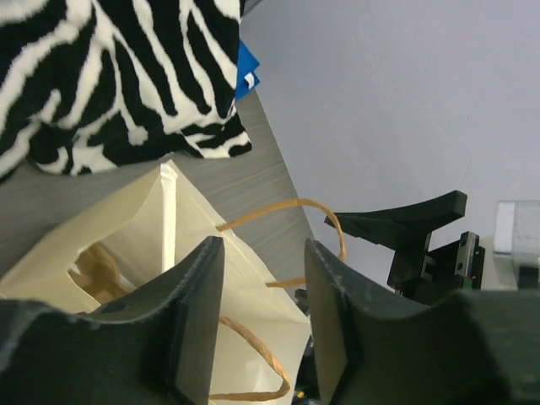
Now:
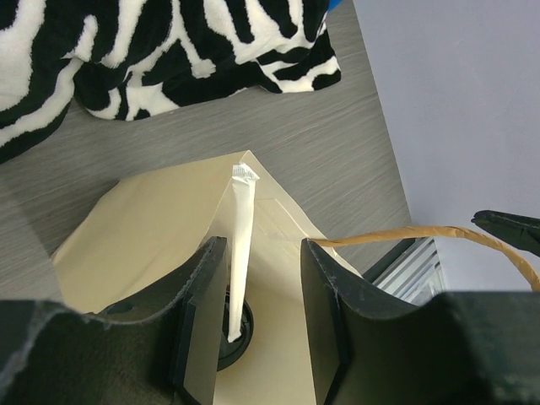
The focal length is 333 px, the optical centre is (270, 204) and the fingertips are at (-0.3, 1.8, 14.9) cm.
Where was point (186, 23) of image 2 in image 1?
[126, 99]
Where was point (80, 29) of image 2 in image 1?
[46, 97]
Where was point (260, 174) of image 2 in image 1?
[181, 177]
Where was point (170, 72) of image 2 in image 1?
[111, 135]
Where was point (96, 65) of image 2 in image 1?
[51, 127]
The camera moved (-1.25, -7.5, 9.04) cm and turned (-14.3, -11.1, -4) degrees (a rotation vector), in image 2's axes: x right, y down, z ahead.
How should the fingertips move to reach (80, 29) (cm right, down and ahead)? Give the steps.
Match in image 1: (46, 97)
Lens distortion: small
Corrected for the turn = (46, 97) rotated by (14.3, 11.1, 4) degrees = (121, -1)
Parallax in x = 121 - 80 = 41 px
Pixels from centre = 121 - 270 = -149 px
Depth = (focal length * move right - pixels from centre * move ahead) / parallax = (333 * (-1.25) - (-149) * 9.04) / 41 = (-416.25 - (-1346.96)) / 41 = 930.71 / 41 = 22.7 cm
Right of the camera ~ -13.1 cm
Down from the camera ~ -12.1 cm
Offset = (right, down, depth) - fingertips = (-13.1, -12.1, 22.7) - (-0.3, 1.8, 14.9) = (-12.8, -13.9, 7.8) cm
Would the fingertips close on that exact spot? no
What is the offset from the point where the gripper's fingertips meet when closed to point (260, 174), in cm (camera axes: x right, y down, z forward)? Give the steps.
Match in image 1: (181, 177)
Lens distortion: small
Corrected for the turn = (181, 177) rotated by (14.3, 11.1, 4) degrees = (250, 88)
Parallax in y = 88 - 174 = -86 px
Pixels from centre = 88 - 204 = -116 px
Depth = (focal length * move down - pixels from centre * move ahead) / parallax = (333 * (-7.5) - (-116) * 9.04) / (-86) = (-2497.5 - (-1048.64)) / (-86) = -1448.86 / (-86) = 16.8 cm
Right of the camera = (x - centre x) * depth / focal length = (260 - 270) * 16.8 / 333 = -0.5 cm
Down from the camera = (y - centre y) * depth / focal length = (174 - 204) * 16.8 / 333 = -1.5 cm
Offset = (right, down, depth) - fingertips = (-0.5, -1.5, 16.8) - (-0.3, 1.8, 14.9) = (-0.2, -3.3, 1.9) cm
Would the fingertips close on that exact spot? no
